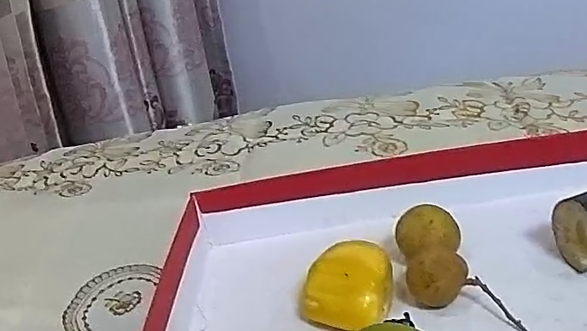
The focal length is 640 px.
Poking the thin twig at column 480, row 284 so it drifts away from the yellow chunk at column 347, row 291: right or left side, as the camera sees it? left
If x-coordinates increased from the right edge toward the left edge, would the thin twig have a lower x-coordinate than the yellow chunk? yes
